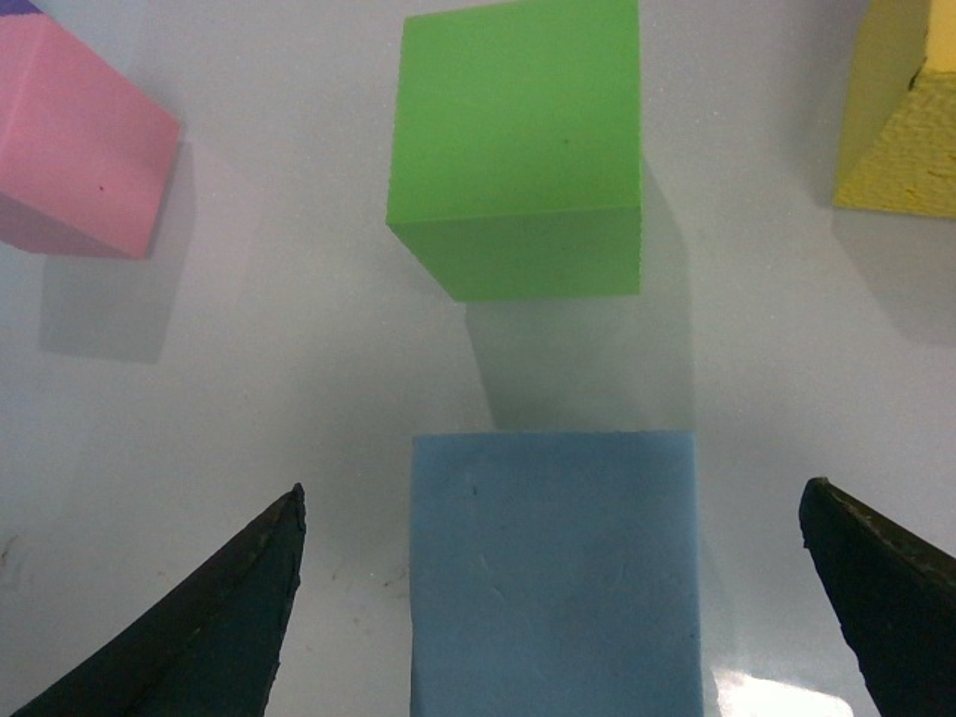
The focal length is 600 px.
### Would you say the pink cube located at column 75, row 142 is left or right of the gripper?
Left.

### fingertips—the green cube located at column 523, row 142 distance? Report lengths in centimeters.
8.7 centimeters.

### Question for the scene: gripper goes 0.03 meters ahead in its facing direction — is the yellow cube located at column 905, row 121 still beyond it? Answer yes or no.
Yes.

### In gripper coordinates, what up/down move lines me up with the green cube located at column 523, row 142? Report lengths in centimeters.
Up 4.5 centimeters.

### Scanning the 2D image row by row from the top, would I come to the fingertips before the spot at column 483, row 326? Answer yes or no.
No.

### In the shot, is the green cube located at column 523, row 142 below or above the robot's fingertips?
Above.

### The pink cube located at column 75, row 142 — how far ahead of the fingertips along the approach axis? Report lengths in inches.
5.5 inches.

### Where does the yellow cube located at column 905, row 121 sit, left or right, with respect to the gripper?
Right.

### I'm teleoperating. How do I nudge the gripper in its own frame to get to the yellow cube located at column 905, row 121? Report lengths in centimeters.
Right 9.3 centimeters, up 5.0 centimeters and forward 7.5 centimeters.

